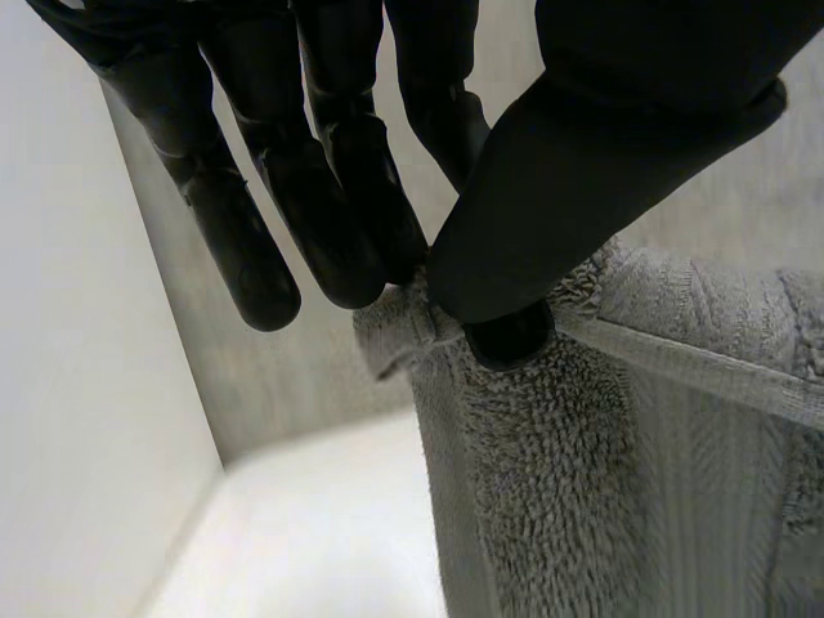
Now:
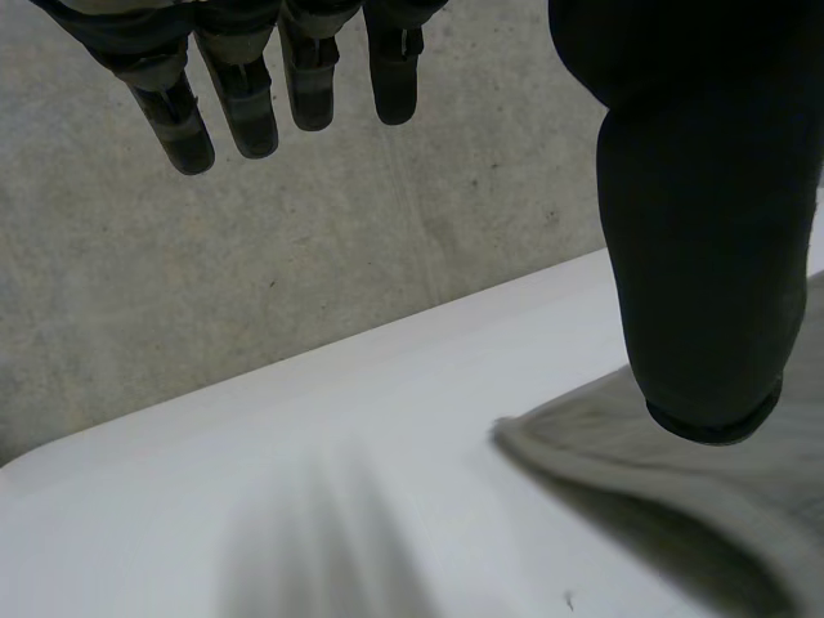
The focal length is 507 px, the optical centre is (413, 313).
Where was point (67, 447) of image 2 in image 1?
[279, 463]
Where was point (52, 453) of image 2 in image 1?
[267, 467]
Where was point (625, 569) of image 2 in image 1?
out of view
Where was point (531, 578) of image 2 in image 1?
out of view
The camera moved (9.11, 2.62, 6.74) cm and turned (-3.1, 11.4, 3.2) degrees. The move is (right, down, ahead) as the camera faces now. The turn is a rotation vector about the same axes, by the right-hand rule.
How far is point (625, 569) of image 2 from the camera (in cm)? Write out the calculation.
In image 1: out of view, so can't triangulate
Estimated depth ~ 20.8 cm
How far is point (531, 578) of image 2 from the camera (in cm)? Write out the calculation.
In image 1: out of view, so can't triangulate
Estimated depth ~ 21.6 cm
